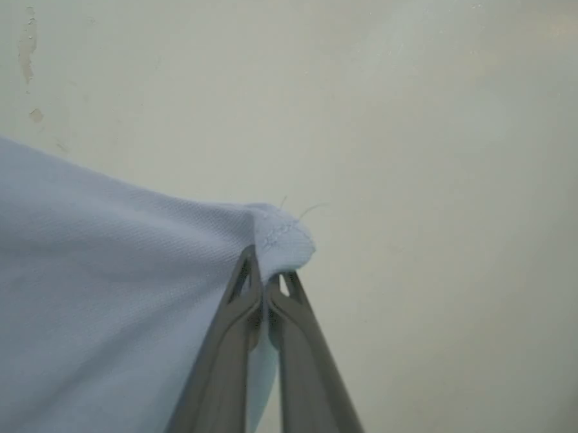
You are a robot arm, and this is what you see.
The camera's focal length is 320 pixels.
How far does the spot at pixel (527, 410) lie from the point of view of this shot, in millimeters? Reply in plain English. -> Looking through the camera, the spot at pixel (527, 410) is about 507 mm away.
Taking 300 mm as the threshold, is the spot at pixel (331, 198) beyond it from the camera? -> Yes
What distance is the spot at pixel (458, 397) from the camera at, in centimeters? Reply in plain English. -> The spot at pixel (458, 397) appears at a camera distance of 48.5 cm.
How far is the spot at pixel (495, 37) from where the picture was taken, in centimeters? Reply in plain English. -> From the lens, the spot at pixel (495, 37) is about 44.0 cm away.
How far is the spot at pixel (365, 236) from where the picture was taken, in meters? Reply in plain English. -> The estimated depth of the spot at pixel (365, 236) from the camera is 0.439 m.
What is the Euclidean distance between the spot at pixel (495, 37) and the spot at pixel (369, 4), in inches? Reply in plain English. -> Between the spot at pixel (495, 37) and the spot at pixel (369, 4), the distance is 7.1 in.
